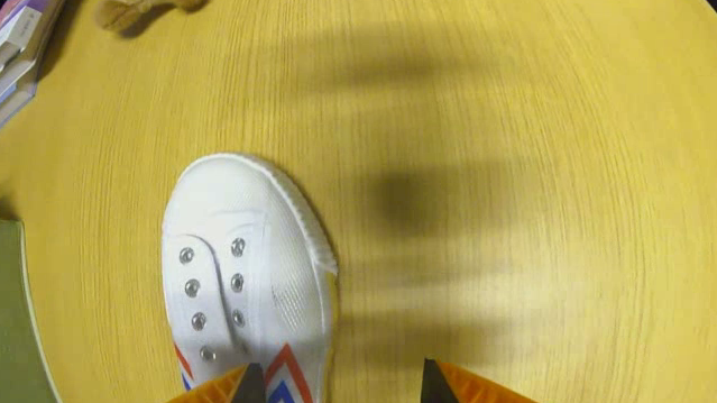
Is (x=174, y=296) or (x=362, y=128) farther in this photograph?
(x=362, y=128)

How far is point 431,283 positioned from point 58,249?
0.32 meters

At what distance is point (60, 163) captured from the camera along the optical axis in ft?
0.89

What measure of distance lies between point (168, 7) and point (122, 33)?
0.211 feet

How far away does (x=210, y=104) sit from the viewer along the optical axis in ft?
0.77

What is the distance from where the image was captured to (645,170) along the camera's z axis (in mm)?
161

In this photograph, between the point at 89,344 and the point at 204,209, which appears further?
the point at 89,344

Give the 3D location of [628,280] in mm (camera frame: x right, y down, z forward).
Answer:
(146, 45, 154)

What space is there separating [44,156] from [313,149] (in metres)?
0.31

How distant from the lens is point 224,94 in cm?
23.1

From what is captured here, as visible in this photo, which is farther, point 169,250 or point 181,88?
point 181,88

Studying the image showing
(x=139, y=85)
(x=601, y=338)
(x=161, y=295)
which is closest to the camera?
(x=601, y=338)

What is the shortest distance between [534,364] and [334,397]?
0.369 feet

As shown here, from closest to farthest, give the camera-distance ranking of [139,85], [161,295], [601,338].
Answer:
[601,338] → [161,295] → [139,85]

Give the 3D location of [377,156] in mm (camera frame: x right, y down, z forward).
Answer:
(10, -28, 199)

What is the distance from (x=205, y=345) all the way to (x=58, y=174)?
266 mm

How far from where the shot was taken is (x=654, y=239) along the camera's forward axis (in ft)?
0.50

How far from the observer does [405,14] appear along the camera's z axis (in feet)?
0.70

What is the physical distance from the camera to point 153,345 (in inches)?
8.45

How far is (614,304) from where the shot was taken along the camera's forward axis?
154 millimetres

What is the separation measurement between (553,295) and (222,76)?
260 mm

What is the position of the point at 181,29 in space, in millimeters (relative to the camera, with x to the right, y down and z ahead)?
(-150, -174, 260)

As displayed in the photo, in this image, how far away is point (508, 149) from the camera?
183 mm
